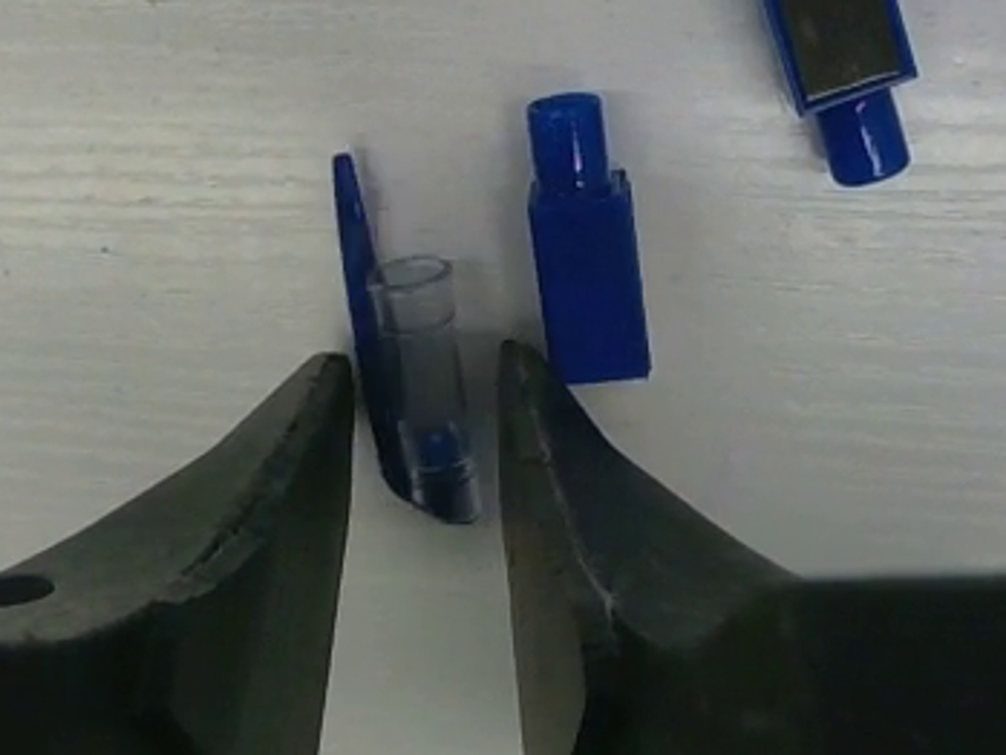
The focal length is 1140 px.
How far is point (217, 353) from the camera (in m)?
0.153
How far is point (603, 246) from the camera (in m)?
0.130
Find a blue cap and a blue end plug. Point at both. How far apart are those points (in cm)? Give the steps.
Blue cap: at (866, 139), depth ≈ 12.6 cm
Blue end plug: at (583, 226), depth ≈ 13.0 cm
Gap in the image plane ≈ 3.3 cm
Depth gap = 13.0 − 12.6 = 0.4 cm
Straight-line distance = √(gap in the image plane² + depth gap²) = √(3.3² + 0.4²) = 3.3 cm
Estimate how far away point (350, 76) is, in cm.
13.8
